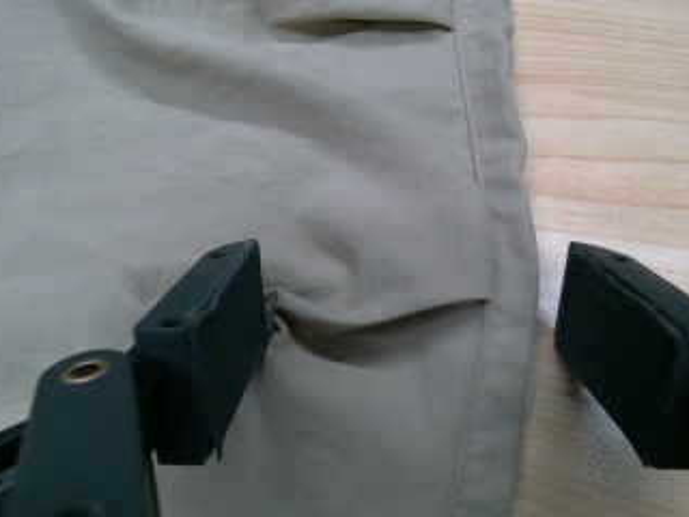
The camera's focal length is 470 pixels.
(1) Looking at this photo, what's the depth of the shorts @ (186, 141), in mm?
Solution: The depth is 123 mm.
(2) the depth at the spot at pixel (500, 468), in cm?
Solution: It's about 9.1 cm away.
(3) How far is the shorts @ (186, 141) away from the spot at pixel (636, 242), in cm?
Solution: Somewhere around 11.7 cm.
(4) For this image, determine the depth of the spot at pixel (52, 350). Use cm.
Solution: Approximately 9.9 cm.
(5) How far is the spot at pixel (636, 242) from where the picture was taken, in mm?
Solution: It's 113 mm away.
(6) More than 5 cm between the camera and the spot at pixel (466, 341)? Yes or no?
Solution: yes
